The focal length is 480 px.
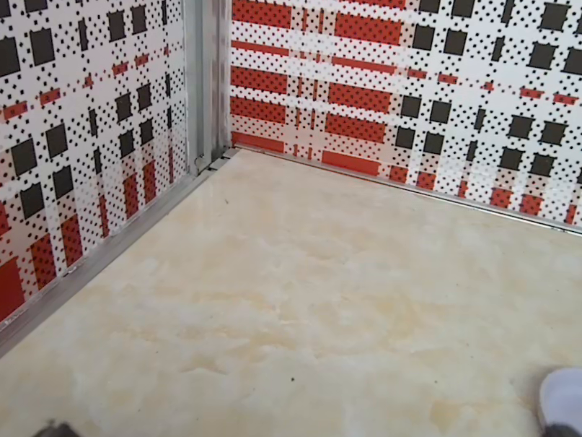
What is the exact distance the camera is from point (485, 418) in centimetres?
28.0

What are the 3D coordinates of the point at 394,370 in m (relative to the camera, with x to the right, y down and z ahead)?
(0.064, 0.085, 0.303)

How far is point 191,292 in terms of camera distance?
0.35m

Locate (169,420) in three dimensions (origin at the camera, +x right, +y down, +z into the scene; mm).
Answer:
(-63, 98, 268)

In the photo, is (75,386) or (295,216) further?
(295,216)

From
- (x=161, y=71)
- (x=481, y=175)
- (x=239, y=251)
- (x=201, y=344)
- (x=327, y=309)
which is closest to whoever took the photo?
(x=201, y=344)

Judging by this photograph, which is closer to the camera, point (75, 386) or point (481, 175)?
point (75, 386)

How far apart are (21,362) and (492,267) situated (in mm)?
337

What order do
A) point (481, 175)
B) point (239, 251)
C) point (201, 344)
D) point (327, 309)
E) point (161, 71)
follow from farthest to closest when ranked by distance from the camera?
point (481, 175), point (161, 71), point (239, 251), point (327, 309), point (201, 344)

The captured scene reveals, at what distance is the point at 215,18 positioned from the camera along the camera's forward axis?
1.641ft

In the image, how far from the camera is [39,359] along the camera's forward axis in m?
0.29

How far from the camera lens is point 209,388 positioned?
285 millimetres

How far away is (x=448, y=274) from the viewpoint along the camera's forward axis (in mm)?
383

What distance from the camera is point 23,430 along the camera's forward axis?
0.26m

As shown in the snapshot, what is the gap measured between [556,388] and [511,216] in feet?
0.71

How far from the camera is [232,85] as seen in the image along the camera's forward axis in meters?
0.55

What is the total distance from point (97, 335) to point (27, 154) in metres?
0.14

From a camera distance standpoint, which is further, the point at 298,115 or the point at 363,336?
the point at 298,115

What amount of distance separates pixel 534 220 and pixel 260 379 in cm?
34.9

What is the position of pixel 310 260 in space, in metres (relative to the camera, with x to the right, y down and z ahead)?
(0.016, 0.029, 0.385)

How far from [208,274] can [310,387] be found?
0.382 ft

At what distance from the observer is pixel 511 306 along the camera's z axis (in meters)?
0.36

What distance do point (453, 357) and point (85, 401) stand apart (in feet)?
0.72
